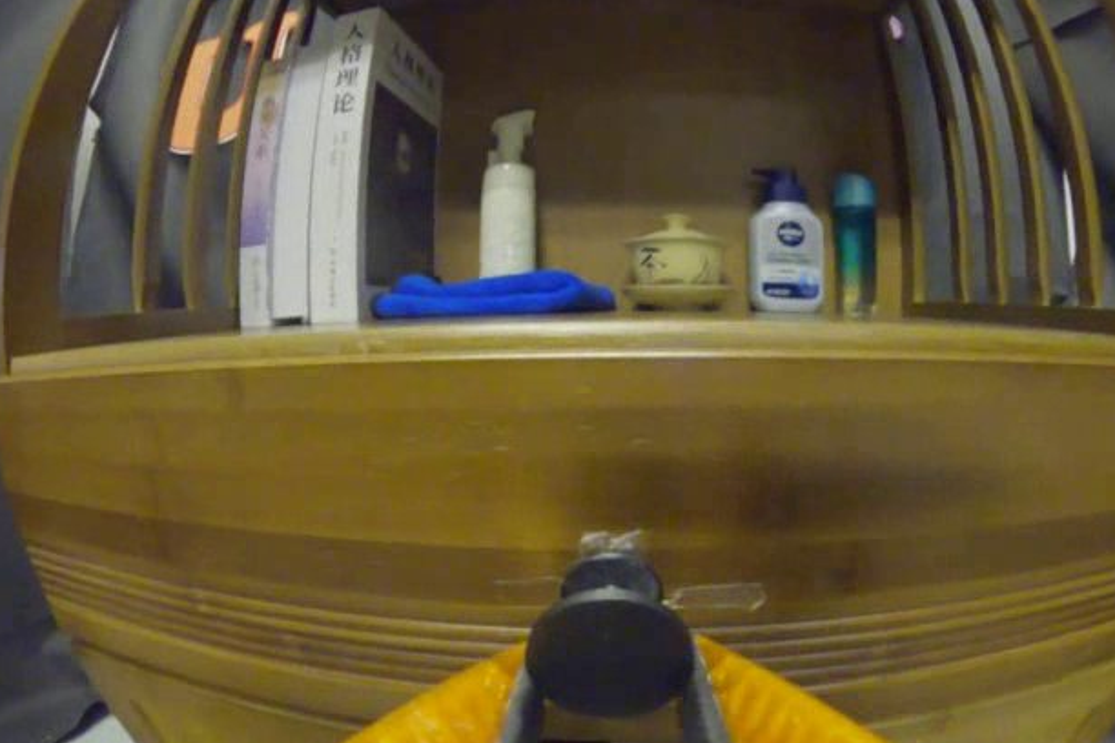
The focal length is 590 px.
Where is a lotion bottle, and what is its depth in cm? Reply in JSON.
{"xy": [787, 244], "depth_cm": 44.7}
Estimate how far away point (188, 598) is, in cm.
16.1
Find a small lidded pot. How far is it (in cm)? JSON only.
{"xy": [676, 259], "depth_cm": 41.1}
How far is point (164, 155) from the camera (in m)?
0.231
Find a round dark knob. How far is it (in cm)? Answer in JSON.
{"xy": [609, 647], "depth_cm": 11.7}
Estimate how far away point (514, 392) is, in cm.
14.5
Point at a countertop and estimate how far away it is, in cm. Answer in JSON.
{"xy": [1033, 339], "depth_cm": 14.3}
